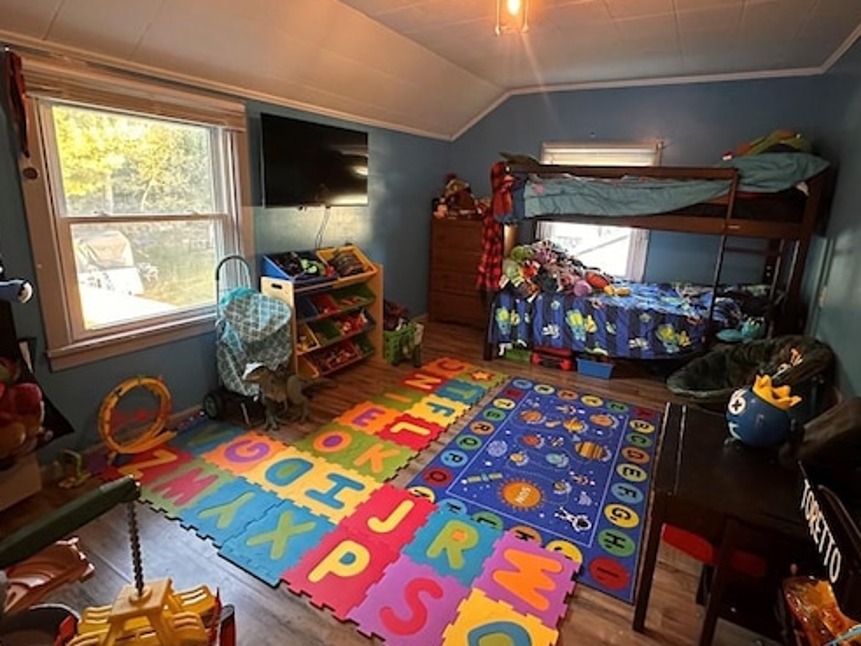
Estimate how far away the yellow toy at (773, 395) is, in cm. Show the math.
Endpoints: (755, 378), (800, 402)
Real size ~ 17.1 cm
Apparent size = sqrt((800 - 755)**2 + (402 - 378)**2) = 51 px
Focal length ~ 440 px
Depth = focal length * real size / apparent size = 440 * 17.1 / 51 = 147.5 cm
